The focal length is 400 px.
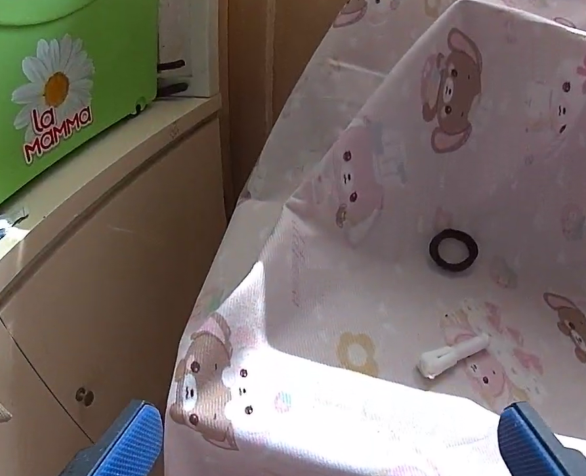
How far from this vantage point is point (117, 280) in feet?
1.43

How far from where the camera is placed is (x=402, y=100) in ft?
0.90

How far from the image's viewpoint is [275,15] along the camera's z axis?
0.63m

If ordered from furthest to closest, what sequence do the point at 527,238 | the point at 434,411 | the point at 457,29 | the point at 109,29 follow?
the point at 109,29 → the point at 527,238 → the point at 457,29 → the point at 434,411

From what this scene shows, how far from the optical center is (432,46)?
26.7 cm

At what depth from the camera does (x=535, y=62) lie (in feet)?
0.76

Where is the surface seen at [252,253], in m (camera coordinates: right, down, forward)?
(-0.031, 0.012, 0.304)

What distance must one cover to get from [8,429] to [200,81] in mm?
492

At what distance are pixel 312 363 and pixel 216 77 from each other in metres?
0.47

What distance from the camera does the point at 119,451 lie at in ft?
0.26

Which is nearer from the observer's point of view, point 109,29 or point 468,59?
point 468,59

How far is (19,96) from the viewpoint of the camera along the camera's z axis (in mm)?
291

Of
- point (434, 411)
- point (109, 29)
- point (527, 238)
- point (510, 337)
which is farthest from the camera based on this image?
point (109, 29)

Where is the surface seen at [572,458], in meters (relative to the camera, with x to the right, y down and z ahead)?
(0.063, 0.048, 0.064)

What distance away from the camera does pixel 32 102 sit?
31.0 cm

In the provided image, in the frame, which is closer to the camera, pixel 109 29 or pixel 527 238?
pixel 527 238

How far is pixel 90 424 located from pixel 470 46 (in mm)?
549

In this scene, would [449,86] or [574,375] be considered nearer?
[574,375]

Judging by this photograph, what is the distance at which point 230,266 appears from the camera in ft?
0.97

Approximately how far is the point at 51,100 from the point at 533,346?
0.47 meters

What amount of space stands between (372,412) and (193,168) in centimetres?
45.4

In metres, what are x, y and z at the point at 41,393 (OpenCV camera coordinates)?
(-0.256, 0.144, 0.324)

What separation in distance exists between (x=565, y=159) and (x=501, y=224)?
0.252 feet
